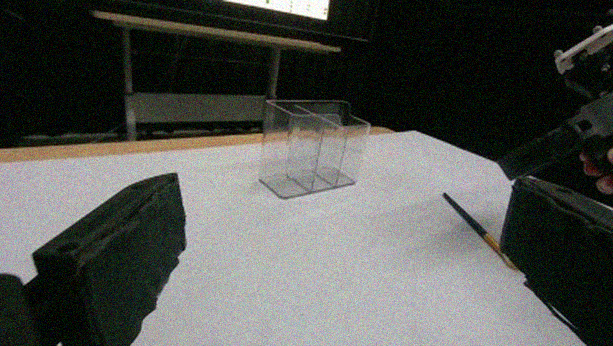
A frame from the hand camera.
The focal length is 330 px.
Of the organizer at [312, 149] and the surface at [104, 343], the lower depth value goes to the surface at [104, 343].
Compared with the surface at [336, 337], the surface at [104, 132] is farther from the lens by 1.811 meters.
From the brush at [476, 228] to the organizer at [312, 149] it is 0.218 meters.
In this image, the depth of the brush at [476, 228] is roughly 0.390 meters.
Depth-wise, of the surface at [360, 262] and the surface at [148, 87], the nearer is the surface at [360, 262].
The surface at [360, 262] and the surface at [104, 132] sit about 2.184 meters from each other.
